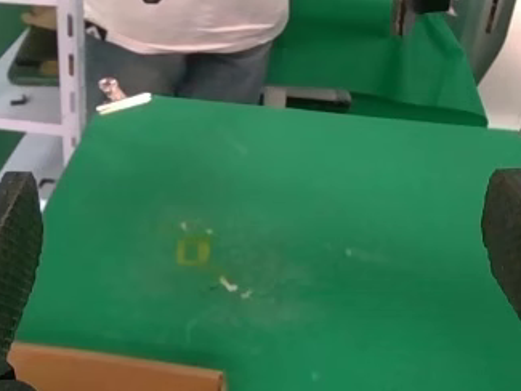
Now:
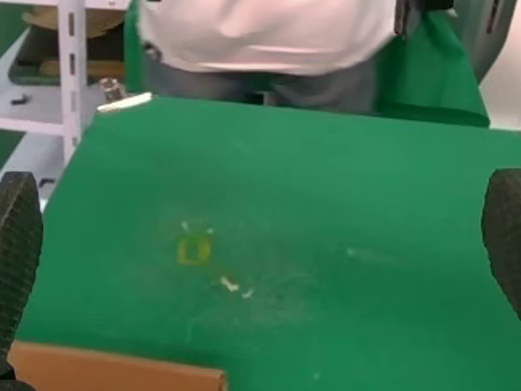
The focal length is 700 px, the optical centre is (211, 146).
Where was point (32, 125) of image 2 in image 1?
[32, 126]
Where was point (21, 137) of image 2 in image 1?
[21, 137]
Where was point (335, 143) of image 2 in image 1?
[334, 143]
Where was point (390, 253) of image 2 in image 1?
[389, 254]
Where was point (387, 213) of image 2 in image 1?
[386, 213]
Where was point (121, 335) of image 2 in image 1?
[120, 336]
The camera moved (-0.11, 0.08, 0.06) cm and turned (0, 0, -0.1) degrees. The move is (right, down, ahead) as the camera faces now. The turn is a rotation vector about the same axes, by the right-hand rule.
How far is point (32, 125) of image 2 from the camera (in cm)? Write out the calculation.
Match in image 1: (32, 126)
Lens distortion: small
Without the rotation = (32, 126) rotated by (0, 0, 0.1) degrees = (32, 126)
Parallax in y = 126 - 125 = 1 px, too small to triangulate
Depth ≈ 167.1 cm
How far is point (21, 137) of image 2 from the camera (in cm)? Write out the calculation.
Match in image 1: (21, 137)
Lens distortion: small
Without the rotation = (21, 137) rotated by (0, 0, 0.1) degrees = (21, 137)
Parallax in x = 21 - 21 = 0 px, too small to triangulate
Depth ≈ 211.0 cm
